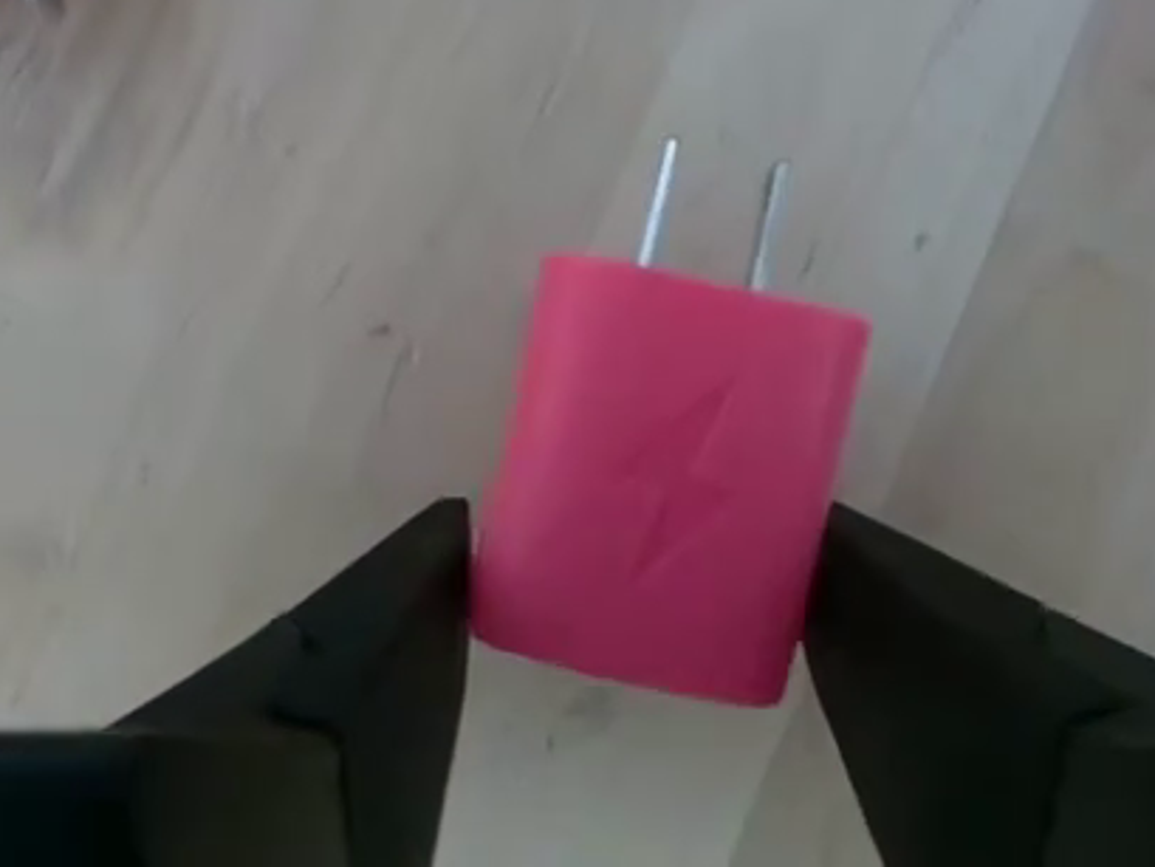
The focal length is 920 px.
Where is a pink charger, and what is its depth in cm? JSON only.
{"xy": [656, 509], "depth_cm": 8.7}
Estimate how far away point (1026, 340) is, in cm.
11.3
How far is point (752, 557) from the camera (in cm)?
8.7
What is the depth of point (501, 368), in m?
0.117
